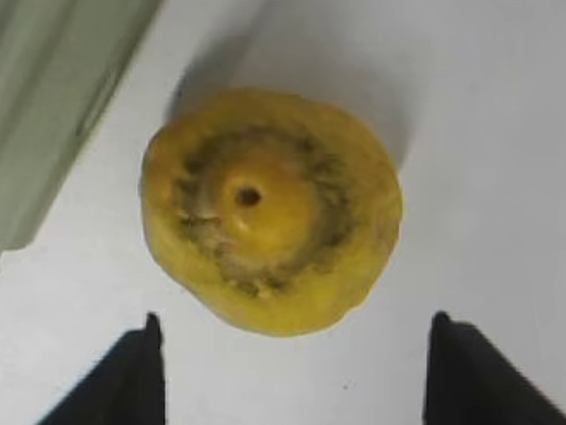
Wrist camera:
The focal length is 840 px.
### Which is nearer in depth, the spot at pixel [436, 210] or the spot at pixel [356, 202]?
The spot at pixel [356, 202].

